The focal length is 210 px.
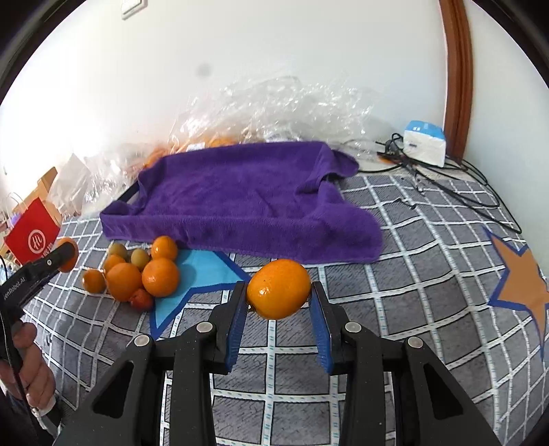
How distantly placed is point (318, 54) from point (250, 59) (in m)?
0.15

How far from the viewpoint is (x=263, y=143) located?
335 mm

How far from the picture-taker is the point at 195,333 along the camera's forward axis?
0.07 metres

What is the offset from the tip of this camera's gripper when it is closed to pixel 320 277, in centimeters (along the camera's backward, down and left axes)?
(-4.8, 0.2, -3.5)

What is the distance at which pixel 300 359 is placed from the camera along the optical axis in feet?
0.42

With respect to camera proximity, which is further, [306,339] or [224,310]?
[306,339]

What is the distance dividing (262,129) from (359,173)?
0.656 feet

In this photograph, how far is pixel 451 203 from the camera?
8.99 inches

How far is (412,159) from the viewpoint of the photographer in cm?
32.2

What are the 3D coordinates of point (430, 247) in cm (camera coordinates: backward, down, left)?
(-16.9, 1.4, -14.9)

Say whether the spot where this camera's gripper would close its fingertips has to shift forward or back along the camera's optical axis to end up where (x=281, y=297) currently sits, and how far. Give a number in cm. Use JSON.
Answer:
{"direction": "back", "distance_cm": 2.9}

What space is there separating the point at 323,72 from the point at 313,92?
0.308ft

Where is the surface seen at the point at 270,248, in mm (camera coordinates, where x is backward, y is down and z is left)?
(-194, 14, 8)

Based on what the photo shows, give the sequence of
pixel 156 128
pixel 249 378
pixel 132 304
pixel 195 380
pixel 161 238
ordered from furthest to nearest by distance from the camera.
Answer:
pixel 156 128, pixel 161 238, pixel 132 304, pixel 249 378, pixel 195 380

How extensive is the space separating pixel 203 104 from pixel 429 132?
46.3 cm

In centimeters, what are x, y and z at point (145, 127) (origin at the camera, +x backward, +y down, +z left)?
(-45.2, -29.9, 37.3)

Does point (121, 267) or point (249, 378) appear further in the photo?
point (121, 267)

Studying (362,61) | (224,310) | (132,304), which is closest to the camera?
(224,310)

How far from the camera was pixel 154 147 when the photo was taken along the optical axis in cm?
40.8

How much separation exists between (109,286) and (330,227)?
221 mm

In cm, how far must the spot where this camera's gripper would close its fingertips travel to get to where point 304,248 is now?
6.4

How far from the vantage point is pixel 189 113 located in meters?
0.39

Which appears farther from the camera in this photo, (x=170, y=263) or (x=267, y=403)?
(x=170, y=263)

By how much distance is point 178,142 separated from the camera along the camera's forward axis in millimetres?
411

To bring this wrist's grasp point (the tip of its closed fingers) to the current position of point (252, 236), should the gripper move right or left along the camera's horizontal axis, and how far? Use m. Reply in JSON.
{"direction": "left", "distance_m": 0.025}

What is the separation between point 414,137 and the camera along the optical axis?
304 millimetres

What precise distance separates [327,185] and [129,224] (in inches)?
9.69
